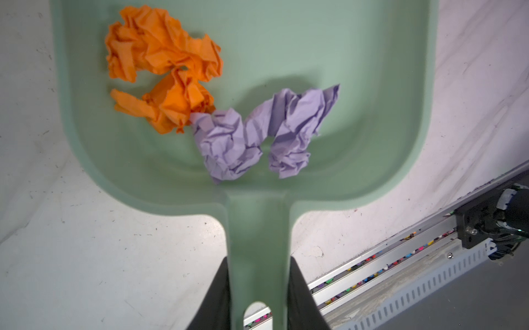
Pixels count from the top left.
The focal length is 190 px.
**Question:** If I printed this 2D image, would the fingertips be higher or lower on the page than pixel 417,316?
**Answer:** higher

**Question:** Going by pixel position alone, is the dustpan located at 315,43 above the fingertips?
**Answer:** yes

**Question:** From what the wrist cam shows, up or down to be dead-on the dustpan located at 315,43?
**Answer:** up

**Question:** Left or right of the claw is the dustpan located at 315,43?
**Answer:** right

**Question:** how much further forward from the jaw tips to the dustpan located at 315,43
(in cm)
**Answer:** 4.4 centimeters

